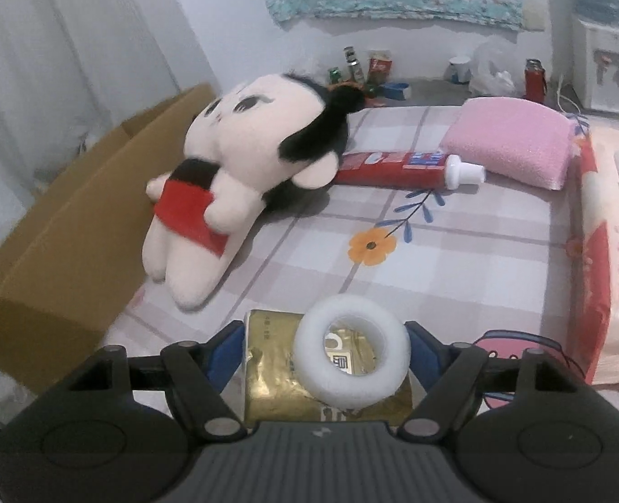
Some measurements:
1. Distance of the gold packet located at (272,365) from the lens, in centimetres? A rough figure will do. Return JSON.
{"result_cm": 12}
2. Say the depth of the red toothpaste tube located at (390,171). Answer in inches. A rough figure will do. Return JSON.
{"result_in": 11}
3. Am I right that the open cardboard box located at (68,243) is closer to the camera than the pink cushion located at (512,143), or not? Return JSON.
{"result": false}
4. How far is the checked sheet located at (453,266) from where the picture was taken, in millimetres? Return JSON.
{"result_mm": 207}
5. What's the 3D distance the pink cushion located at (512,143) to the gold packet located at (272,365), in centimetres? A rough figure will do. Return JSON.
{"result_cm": 23}
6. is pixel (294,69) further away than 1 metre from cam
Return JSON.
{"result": true}
